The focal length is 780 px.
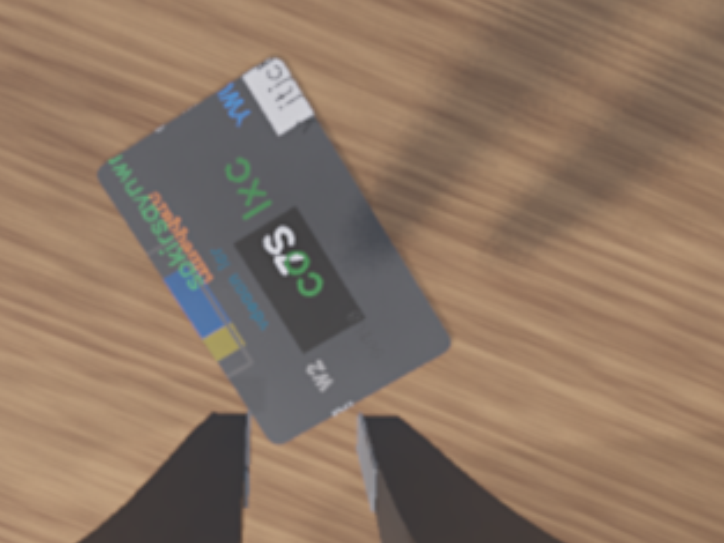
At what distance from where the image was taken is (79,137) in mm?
184

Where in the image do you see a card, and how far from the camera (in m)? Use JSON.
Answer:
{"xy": [274, 253], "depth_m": 0.194}

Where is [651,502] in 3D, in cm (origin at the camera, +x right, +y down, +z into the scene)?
(7.3, 5.9, 22.0)

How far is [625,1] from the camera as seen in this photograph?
0.189m

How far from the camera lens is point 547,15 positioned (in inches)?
7.39

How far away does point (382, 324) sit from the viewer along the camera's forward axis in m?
0.201

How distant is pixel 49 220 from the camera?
0.616 ft

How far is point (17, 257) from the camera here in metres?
0.189

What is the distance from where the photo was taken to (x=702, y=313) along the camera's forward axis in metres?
0.209

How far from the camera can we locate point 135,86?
0.597 ft

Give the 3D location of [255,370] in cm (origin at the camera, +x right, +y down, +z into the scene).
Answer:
(-2.8, 2.5, 20.1)
